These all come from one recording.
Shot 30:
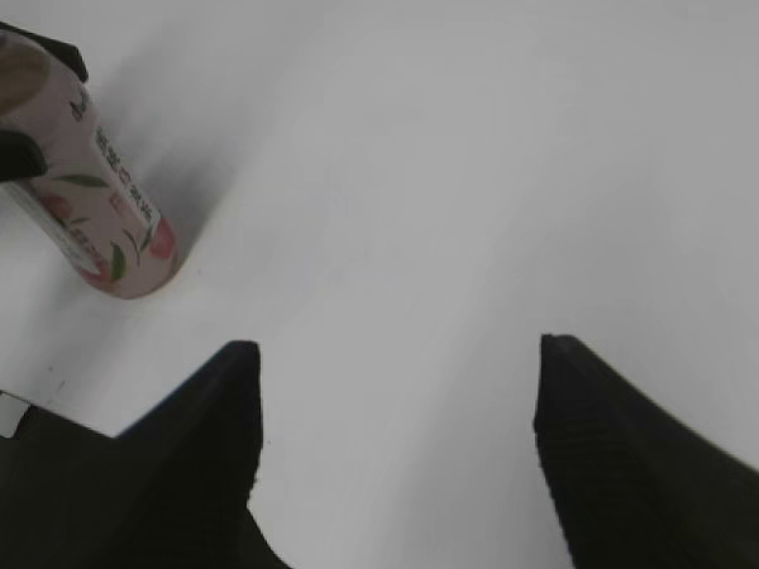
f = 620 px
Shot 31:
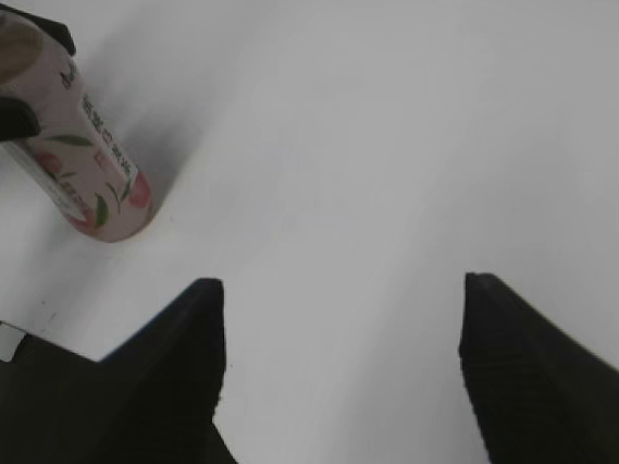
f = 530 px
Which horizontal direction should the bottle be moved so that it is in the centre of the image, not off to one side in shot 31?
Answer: right
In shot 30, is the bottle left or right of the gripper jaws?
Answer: left
